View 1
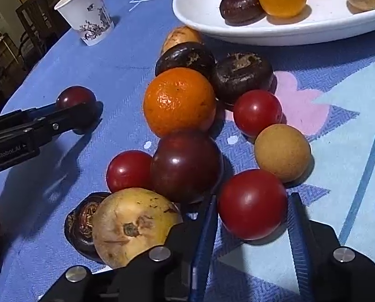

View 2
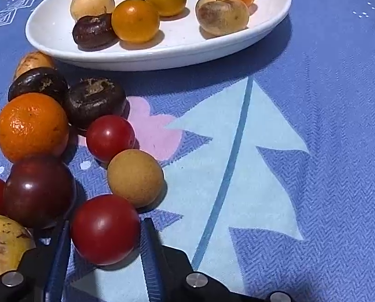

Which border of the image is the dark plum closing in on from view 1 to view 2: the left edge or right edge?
left edge

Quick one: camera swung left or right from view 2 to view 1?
left

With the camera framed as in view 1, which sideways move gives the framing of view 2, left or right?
right

